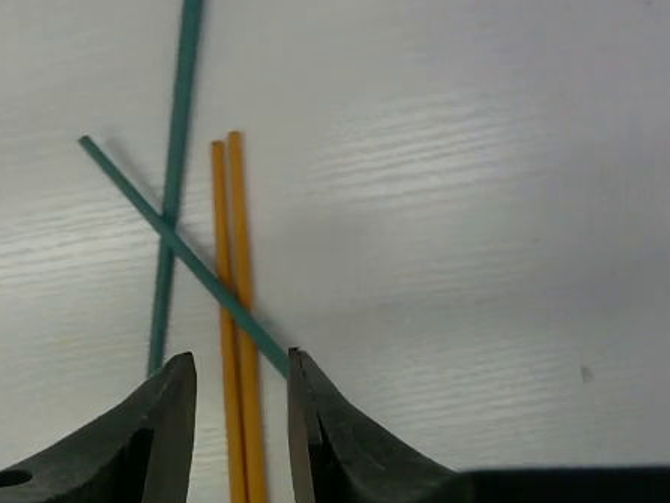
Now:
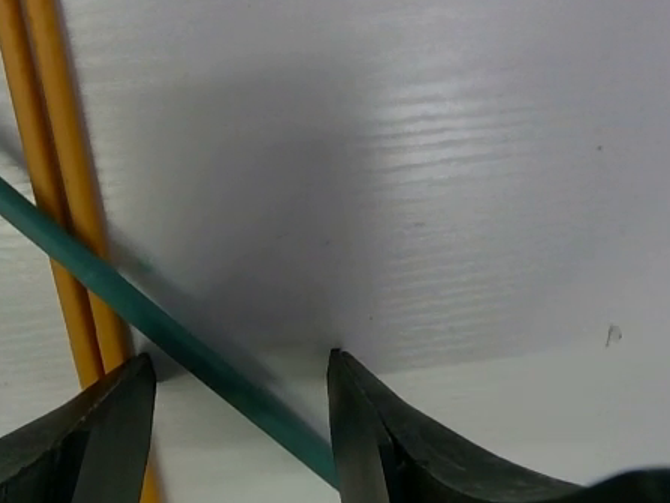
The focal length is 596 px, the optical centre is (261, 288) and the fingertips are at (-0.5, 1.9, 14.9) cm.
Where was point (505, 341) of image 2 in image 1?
[509, 381]
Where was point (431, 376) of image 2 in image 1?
[462, 412]
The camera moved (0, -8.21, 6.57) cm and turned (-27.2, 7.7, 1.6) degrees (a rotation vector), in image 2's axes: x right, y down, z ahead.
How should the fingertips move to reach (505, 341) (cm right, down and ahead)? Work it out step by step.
In image 1: (509, 381)
Lens distortion: small
Corrected for the turn = (509, 381) rotated by (27.2, -7.7, -1.6) degrees = (425, 86)
Disparity in y = 86 - 341 = -255 px
Pixels from centre = 86 - 288 = -202 px
Depth = (focal length · move down - pixels from centre · move ahead) / disparity = (596 · (-8.21) - (-202) · 6.57) / (-255) = (-4893.16 - (-1327.14)) / (-255) = -3566.02 / (-255) = 14.0 cm
Right of the camera = (x - centre x) · depth / focal length = (505 - 261) · 14.0 / 596 = 5.7 cm
Down from the camera = (y - centre y) · depth / focal length = (341 - 288) · 14.0 / 596 = 1.2 cm
From the fingertips = (right, down, depth) - fingertips = (5.7, 1.2, 14.0) - (-0.5, 1.9, 14.9) = (6.2, -0.7, -0.9) cm
If I closed now, would that point be between the fingertips? no
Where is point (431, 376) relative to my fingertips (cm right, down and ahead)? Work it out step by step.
In image 1: (462, 412)
Lens distortion: small
Corrected for the turn = (462, 412) rotated by (27.2, -7.7, -1.6) degrees = (377, 119)
Disparity in y = 119 - 376 = -257 px
Pixels from centre = 119 - 288 = -169 px
Depth = (focal length · move down - pixels from centre · move ahead) / disparity = (596 · (-8.21) - (-169) · 6.57) / (-257) = (-4893.16 - (-1110.33)) / (-257) = -3782.83 / (-257) = 14.7 cm
Right of the camera = (x - centre x) · depth / focal length = (431 - 261) · 14.7 / 596 = 4.2 cm
Down from the camera = (y - centre y) · depth / focal length = (376 - 288) · 14.7 / 596 = 2.2 cm
From the fingertips = (right, down, depth) - fingertips = (4.2, 2.2, 14.7) - (-0.5, 1.9, 14.9) = (4.7, 0.3, -0.2) cm
If I closed now, would that point be between the fingertips? maybe
